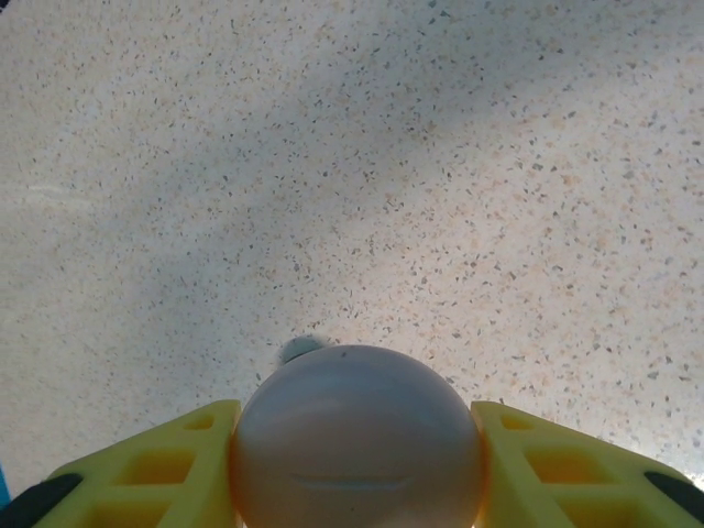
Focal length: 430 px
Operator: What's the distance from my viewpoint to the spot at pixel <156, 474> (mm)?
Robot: 69
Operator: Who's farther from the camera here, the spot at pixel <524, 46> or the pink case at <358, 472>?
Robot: spot at pixel <524, 46>
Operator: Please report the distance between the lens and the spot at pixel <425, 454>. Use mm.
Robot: 73
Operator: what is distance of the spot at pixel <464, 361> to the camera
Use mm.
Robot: 239
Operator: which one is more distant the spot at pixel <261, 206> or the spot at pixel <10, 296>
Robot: spot at pixel <10, 296>
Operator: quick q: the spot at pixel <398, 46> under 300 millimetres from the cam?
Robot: Yes
